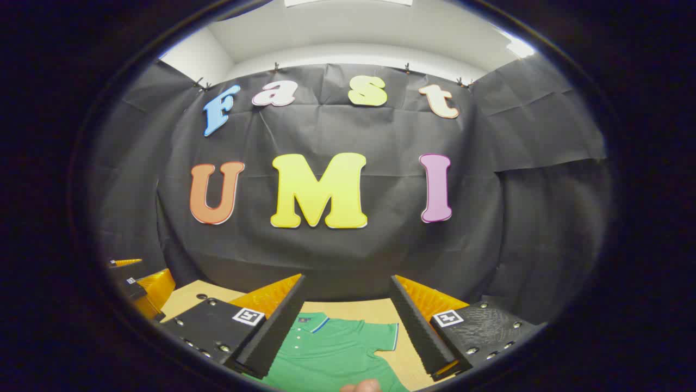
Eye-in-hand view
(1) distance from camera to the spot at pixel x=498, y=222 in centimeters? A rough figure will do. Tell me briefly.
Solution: About 71 cm from the camera.
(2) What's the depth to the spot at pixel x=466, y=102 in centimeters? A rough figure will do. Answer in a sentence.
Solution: It's 77 cm away.
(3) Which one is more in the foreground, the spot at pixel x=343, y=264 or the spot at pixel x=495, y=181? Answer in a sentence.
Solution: The spot at pixel x=343, y=264 is in front.
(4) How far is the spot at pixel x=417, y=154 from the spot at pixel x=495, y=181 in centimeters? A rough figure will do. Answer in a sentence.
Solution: I get 54 cm.
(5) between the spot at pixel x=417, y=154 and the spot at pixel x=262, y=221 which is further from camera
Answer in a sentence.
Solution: That would be the spot at pixel x=417, y=154.
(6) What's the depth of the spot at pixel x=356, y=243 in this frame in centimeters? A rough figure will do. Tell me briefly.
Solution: Looks like 65 cm.
